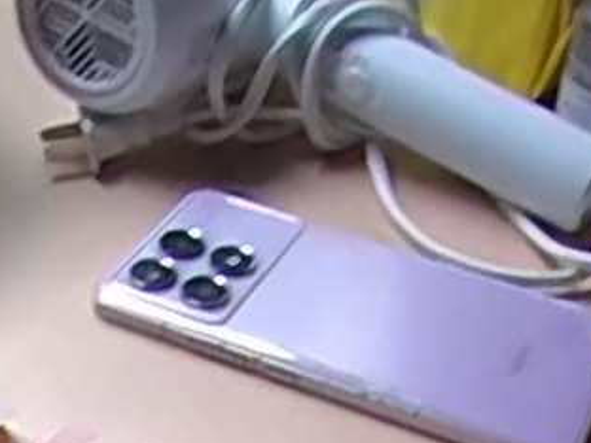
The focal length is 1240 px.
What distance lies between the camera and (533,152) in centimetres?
43.2

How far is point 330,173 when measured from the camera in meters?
0.464

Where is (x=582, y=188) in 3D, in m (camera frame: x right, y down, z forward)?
(0.097, -0.011, 0.416)

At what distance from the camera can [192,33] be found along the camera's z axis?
43.1 cm

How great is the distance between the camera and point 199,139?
46.1cm

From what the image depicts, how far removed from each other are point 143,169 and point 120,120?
0.064ft

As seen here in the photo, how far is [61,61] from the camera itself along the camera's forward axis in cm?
45.1

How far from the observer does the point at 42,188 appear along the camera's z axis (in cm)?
44.7

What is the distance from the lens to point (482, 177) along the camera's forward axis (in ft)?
1.485

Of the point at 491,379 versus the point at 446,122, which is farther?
the point at 446,122

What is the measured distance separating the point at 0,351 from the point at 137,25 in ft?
0.395

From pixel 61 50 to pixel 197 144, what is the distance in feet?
0.195

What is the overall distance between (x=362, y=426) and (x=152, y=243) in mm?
98

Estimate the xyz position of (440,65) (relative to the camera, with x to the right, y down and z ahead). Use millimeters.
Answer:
(53, -57, 456)

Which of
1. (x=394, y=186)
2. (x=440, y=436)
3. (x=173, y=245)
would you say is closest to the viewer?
(x=440, y=436)

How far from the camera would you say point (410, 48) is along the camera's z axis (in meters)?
0.461

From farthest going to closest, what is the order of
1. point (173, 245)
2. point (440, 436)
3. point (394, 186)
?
point (394, 186) > point (173, 245) > point (440, 436)

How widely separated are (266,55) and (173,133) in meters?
0.045

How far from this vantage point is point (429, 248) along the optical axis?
0.426m

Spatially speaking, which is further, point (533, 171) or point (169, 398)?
point (533, 171)

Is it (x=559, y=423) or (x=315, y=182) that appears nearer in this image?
(x=559, y=423)

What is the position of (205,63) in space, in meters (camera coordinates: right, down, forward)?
(-0.032, -0.056, 0.443)

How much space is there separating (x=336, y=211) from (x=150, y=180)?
0.069 m
